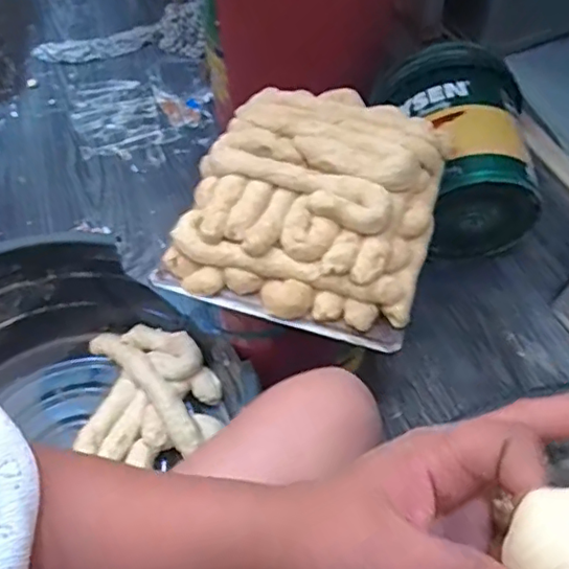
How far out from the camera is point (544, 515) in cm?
20.6

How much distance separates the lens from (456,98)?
3.534ft

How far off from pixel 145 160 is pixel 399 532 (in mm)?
1233

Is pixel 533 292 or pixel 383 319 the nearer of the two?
pixel 383 319

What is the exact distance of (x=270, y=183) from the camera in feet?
2.605

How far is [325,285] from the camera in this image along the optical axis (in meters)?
0.742

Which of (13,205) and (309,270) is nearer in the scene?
(309,270)

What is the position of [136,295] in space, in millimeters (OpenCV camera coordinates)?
(-260, 19, 1061)

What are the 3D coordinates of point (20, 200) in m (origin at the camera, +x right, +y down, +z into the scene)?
(-0.577, -0.184, 1.318)

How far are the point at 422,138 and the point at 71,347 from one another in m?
0.705

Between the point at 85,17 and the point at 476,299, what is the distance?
1.328 metres

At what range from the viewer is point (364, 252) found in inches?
28.72

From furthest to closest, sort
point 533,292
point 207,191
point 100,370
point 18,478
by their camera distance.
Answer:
point 533,292
point 100,370
point 207,191
point 18,478

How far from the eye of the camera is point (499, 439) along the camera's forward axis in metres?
0.225

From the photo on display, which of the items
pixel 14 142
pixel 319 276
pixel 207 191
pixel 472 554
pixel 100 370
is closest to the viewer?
pixel 472 554

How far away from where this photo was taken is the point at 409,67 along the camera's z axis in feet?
3.647

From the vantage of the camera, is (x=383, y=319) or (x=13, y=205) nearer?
(x=383, y=319)

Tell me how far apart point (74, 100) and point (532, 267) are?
1.148m

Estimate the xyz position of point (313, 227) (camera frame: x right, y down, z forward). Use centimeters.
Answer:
(3.6, -7.1, 75.1)

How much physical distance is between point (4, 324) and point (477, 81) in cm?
95.0

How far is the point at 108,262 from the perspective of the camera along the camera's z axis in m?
0.996

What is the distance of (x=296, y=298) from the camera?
743mm

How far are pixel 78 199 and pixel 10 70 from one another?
518mm
